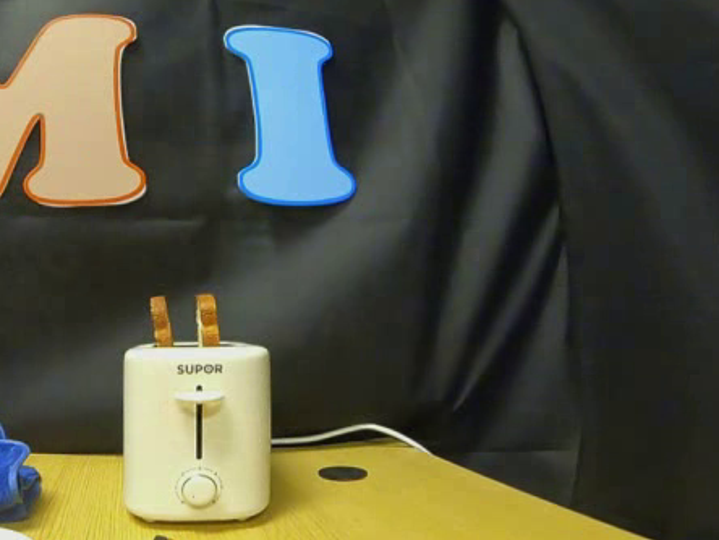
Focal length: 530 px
The real-world distance between the point at <506, 145> and the point at <136, 539> is approximately 792 mm.
The picture puts the point at <112, 227> at a depth of 587 mm.
Along the camera's viewing axis, the point at <412, 62> is 795 mm out.
The distance of the point at <225, 396> from the point at <112, 227> is about 328 mm.
The depth of the point at <178, 81> is 629 mm.
Weighing the point at <136, 539> against the point at <551, 278> for camera distance, the nearer is the point at <136, 539>.
